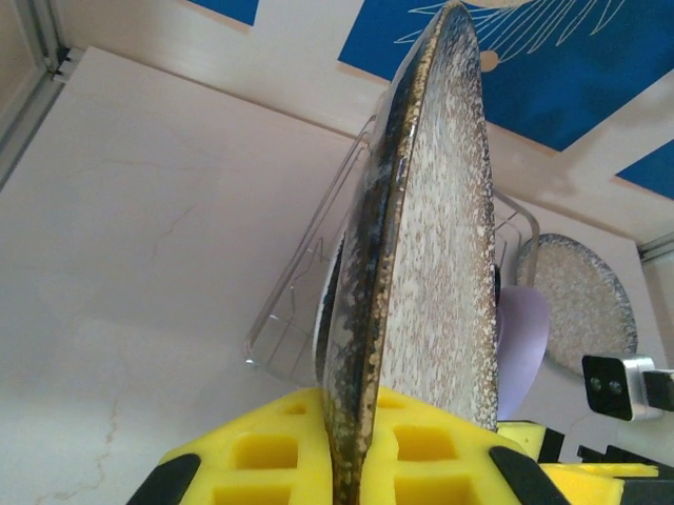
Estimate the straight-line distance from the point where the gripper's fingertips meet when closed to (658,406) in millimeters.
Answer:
263

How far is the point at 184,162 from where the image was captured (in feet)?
1.90

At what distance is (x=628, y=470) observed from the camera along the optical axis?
21.7cm

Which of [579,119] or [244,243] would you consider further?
[579,119]

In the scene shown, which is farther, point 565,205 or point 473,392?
point 565,205

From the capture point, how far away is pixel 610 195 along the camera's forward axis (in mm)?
791

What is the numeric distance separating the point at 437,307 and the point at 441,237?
0.093 feet

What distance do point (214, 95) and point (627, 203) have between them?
795mm

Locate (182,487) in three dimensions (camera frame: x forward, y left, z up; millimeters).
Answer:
(55, 21, -32)

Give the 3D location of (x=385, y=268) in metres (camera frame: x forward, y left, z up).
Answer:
(0.068, -0.008, -0.003)

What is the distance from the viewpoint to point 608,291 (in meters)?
0.77

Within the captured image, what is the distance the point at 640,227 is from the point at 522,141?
397 millimetres

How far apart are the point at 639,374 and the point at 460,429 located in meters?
0.27

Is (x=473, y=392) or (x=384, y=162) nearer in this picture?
(x=384, y=162)

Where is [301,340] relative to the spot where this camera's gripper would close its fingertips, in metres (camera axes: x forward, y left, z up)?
(0.437, 0.048, -0.078)

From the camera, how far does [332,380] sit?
70 mm

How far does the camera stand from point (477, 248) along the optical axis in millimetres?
209

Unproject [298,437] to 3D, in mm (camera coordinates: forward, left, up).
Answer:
(69, 7, -31)

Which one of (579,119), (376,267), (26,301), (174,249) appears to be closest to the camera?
(376,267)

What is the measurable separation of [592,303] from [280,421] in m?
0.82

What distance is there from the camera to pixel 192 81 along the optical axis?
2.112 feet

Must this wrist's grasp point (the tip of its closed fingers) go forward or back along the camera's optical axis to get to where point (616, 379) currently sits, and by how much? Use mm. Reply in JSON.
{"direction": "forward", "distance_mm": 177}

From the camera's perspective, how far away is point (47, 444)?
0.40 meters

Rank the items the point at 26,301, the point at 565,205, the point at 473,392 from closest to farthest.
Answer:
1. the point at 473,392
2. the point at 26,301
3. the point at 565,205

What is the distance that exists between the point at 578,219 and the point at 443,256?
83.8 cm

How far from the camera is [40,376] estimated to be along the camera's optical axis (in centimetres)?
41.9

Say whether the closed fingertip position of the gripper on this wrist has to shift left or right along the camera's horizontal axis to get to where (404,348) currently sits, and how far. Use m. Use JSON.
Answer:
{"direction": "right", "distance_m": 0.021}
